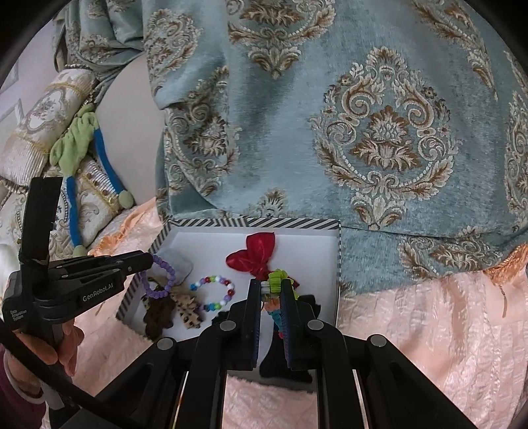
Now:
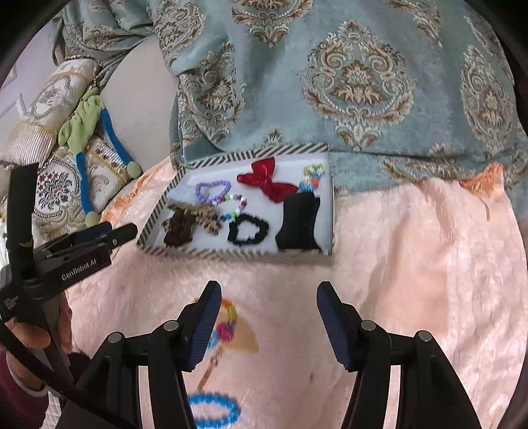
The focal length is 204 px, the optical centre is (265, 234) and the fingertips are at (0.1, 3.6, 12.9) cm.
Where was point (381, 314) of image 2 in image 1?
out of view
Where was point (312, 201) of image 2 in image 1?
[311, 309]
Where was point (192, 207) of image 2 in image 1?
[172, 286]
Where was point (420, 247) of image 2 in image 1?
[425, 362]
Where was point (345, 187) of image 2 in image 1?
[354, 286]
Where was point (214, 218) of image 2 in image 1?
[195, 310]
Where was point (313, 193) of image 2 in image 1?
[313, 296]
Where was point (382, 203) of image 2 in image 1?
[394, 308]
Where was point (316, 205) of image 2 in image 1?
[316, 313]
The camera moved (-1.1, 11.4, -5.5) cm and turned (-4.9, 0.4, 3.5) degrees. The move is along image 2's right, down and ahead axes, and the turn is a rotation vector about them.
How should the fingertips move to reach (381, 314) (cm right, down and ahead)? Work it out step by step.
Match in image 1: out of view, so can't triangulate
Depth ≈ 17.0 cm
Right of the camera ≈ 11.7 cm
Down from the camera ≈ 8.1 cm
From the fingertips = (right, down, depth) − fingertips = (11.7, 8.1, 17.0) − (0.1, 3.6, 12.9) = (11.6, 4.5, 4.1) cm
Between the fingers? no
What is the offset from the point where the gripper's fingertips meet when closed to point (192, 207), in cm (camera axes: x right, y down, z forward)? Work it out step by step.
Match in image 1: (172, 286)
Lens distortion: too large to triangulate
Depth ≈ 33.6 cm
Right of the camera ≈ -12.8 cm
Down from the camera ≈ -4.7 cm
From the fingertips = (right, down, depth) − fingertips = (-12.8, -4.7, 33.6) − (0.1, 3.6, 12.9) = (-12.9, -8.3, 20.7) cm
Between the fingers? no
